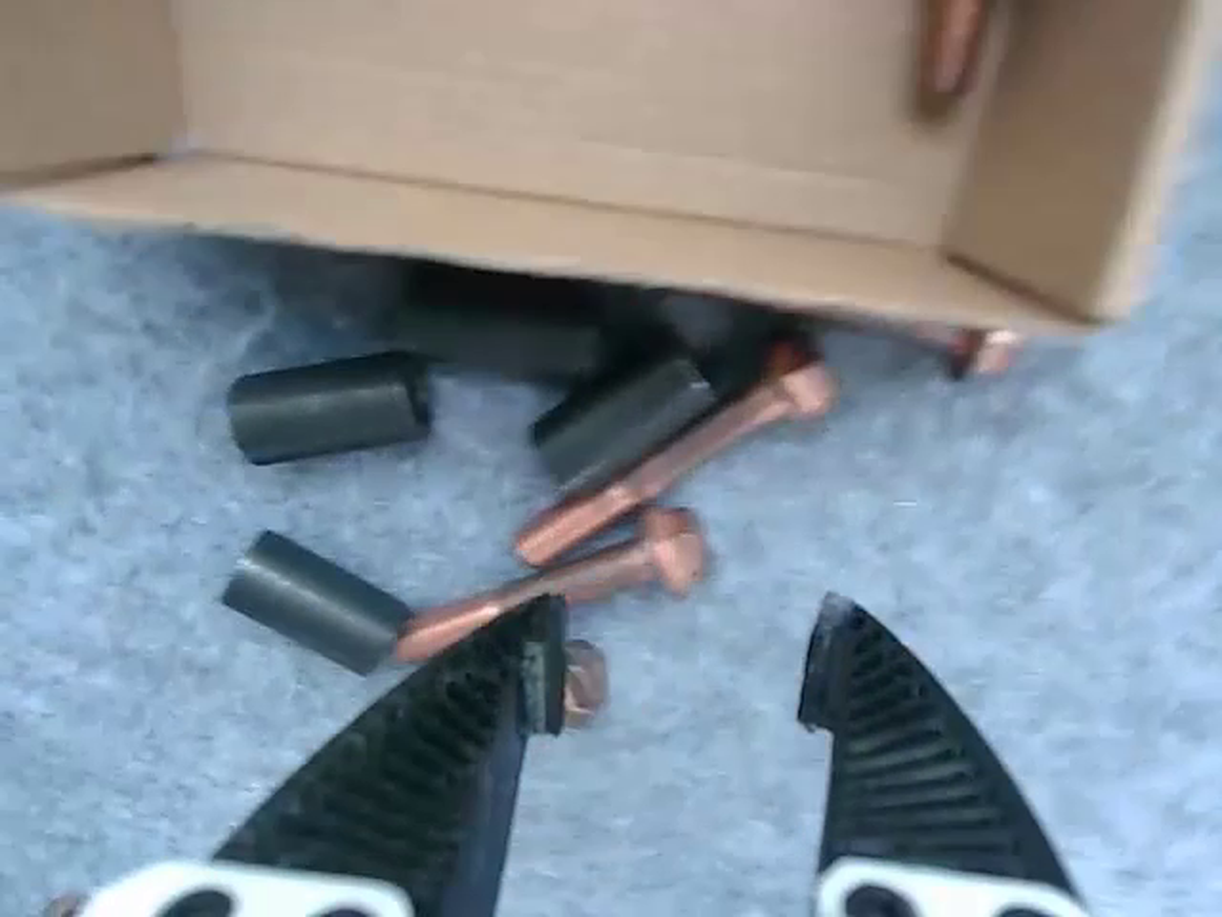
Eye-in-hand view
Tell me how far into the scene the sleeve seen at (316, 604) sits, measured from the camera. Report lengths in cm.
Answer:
Roughly 17.7 cm from the viewpoint.
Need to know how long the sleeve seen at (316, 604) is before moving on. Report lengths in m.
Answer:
It comes to about 0.035 m.
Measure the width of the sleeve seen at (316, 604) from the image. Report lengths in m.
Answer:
Around 0.018 m, I'd say.
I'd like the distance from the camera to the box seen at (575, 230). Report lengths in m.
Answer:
I'd say 0.134 m.
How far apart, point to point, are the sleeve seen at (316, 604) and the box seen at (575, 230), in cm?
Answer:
My estimate is 9.6 cm.
